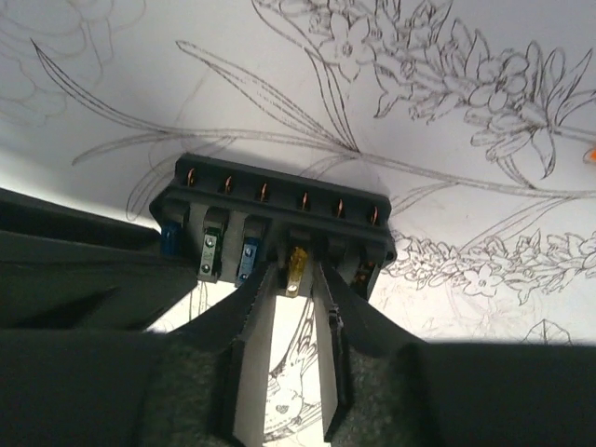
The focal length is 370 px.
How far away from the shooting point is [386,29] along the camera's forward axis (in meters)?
0.135

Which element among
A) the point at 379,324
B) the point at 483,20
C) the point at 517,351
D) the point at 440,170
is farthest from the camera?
the point at 440,170

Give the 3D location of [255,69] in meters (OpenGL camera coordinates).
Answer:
(-0.018, 0.061, -0.142)

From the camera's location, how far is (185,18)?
134 mm

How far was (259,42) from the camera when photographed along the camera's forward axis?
0.452 feet

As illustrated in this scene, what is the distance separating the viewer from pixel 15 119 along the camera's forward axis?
15.3cm

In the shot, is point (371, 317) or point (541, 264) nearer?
point (371, 317)

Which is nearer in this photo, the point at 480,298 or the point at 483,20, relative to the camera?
the point at 483,20

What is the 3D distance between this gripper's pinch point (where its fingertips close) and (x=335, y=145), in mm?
56

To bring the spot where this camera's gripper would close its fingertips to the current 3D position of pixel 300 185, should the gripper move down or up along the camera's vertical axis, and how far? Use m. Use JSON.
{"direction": "up", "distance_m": 0.035}

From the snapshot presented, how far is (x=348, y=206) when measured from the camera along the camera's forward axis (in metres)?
0.159

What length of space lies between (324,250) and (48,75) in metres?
0.131

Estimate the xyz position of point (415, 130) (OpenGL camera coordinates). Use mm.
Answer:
(48, 39, -152)

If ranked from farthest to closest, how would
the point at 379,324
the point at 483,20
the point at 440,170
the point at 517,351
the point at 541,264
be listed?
the point at 541,264 > the point at 440,170 > the point at 483,20 > the point at 379,324 > the point at 517,351

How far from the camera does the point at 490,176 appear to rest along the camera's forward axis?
6.31 inches

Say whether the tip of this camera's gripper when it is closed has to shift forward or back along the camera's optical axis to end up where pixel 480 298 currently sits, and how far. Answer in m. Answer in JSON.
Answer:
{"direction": "forward", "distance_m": 0.042}

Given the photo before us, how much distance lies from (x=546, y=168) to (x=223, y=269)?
0.484 feet

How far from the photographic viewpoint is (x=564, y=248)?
17.6 centimetres

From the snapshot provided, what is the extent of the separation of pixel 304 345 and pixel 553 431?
18.8cm

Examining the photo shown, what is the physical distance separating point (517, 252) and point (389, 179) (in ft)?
0.251

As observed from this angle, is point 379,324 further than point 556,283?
No

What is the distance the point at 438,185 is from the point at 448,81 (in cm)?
4.4

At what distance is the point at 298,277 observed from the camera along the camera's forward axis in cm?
15.0

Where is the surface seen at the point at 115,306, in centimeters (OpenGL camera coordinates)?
(-6.2, -2.7, -12.0)

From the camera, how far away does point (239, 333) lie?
3.13 inches

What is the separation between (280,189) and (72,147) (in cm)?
9.3

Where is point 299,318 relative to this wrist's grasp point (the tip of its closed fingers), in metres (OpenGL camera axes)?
(0.005, -0.033, -0.051)
